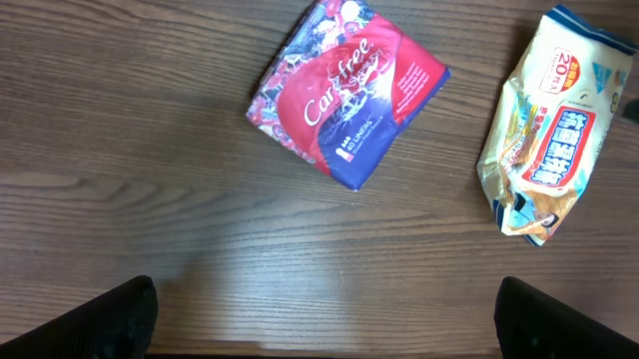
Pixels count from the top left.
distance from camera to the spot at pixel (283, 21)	11 inches
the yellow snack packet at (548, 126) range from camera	12 inches
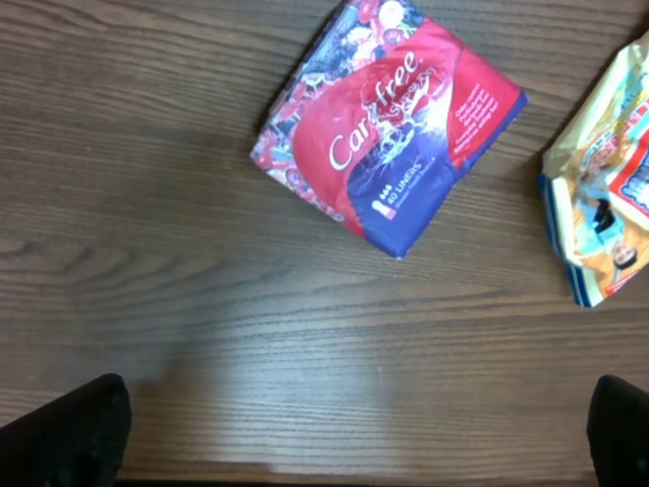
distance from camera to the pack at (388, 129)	10 inches
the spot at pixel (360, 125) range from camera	10 inches
